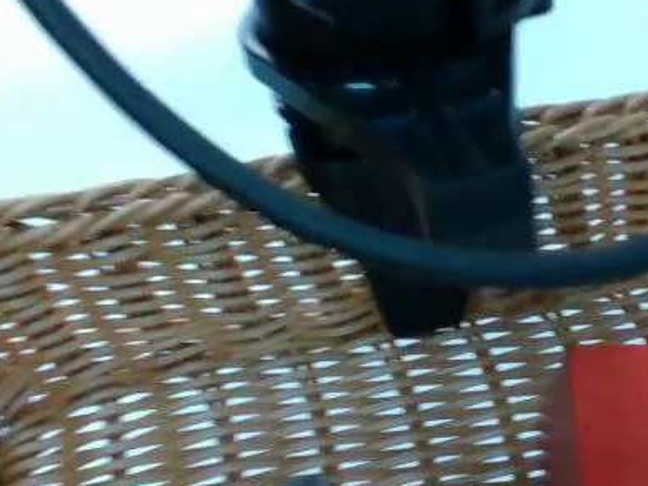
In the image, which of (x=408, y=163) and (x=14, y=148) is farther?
(x=14, y=148)

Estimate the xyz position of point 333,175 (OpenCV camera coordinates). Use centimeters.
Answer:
(0.2, -1.5, 23.3)

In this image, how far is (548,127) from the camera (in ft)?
1.221

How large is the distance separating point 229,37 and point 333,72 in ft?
1.375

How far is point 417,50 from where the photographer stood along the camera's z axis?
0.215 m

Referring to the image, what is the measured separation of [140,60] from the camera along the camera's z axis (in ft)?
2.011

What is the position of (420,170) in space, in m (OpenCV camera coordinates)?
(0.019, -0.014, 0.198)

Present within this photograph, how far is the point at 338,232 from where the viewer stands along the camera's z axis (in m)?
0.189

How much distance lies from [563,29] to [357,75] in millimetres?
446

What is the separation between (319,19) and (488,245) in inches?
2.36

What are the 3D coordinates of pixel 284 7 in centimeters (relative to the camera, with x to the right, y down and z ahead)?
(-0.8, -5.0, 21.7)

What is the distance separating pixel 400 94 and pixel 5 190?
1.297ft

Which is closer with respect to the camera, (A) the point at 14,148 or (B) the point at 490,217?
(B) the point at 490,217

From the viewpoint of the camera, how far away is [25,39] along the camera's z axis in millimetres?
622

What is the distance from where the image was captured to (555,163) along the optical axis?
375 millimetres

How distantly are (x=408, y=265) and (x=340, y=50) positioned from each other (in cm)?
5.6

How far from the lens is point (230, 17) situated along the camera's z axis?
2.077ft

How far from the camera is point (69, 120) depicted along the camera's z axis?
23.13 inches

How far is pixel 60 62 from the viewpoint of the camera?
612 millimetres

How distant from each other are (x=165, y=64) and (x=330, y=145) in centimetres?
40.3
